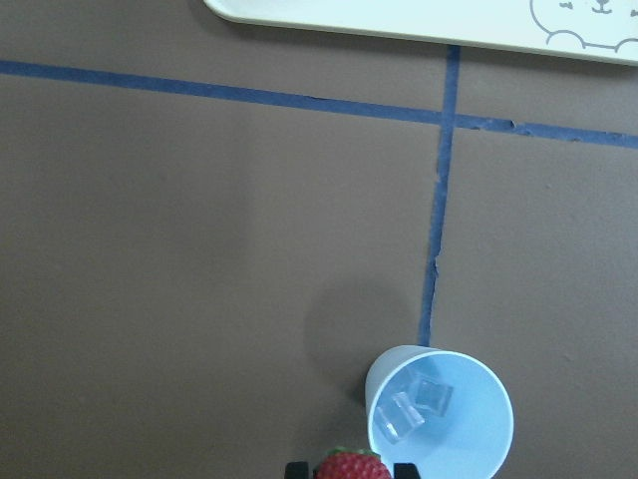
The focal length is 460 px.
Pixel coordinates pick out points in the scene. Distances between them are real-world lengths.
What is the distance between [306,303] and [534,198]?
0.603 feet

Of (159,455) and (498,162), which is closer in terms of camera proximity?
(159,455)

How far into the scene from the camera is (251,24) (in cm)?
33.7

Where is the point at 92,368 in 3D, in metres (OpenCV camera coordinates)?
(-0.156, 0.087, 0.318)

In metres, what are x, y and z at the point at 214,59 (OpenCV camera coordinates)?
(-0.075, -0.132, 0.334)

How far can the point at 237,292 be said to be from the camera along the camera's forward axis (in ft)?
1.070

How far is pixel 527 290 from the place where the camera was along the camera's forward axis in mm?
336

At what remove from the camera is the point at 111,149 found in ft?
1.073

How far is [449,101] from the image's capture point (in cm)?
34.1

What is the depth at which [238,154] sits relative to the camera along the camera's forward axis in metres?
0.331

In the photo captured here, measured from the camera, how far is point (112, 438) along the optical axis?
31.6cm

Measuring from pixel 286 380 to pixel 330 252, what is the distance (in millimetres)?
94

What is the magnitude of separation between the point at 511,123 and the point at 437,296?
0.459 feet

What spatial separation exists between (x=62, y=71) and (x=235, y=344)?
229 millimetres

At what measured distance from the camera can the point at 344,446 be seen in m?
0.323

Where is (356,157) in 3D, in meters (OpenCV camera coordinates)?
(0.027, -0.061, 0.335)

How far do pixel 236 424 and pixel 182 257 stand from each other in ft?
0.398

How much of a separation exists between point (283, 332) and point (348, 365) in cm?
5.1

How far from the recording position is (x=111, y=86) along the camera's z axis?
12.97 inches
